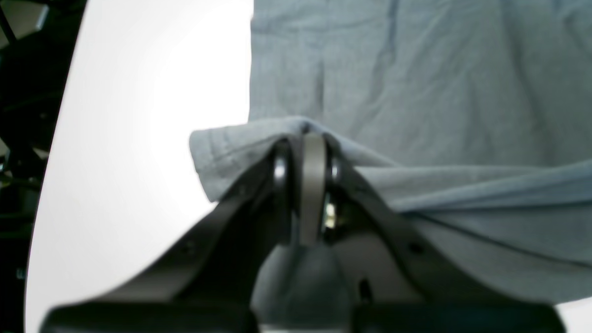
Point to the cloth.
(427, 84)

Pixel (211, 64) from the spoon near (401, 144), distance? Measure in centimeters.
Can't see any spoon

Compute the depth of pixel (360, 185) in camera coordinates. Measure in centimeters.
8.9 cm

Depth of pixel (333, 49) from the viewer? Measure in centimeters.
22.1 cm

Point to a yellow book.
Not in view

